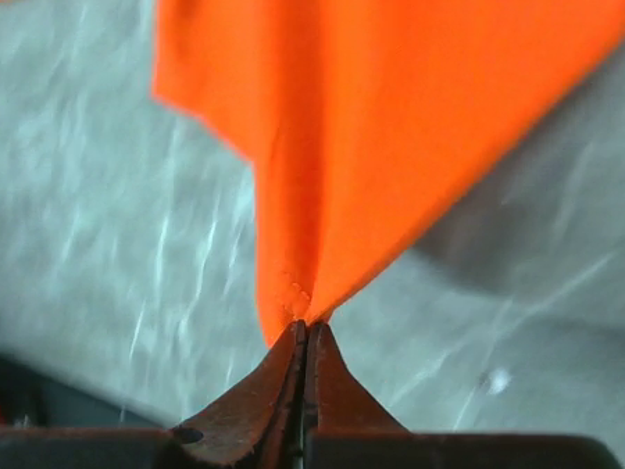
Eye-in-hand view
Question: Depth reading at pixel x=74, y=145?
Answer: 11.3 inches

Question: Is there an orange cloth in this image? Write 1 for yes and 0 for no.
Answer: 1

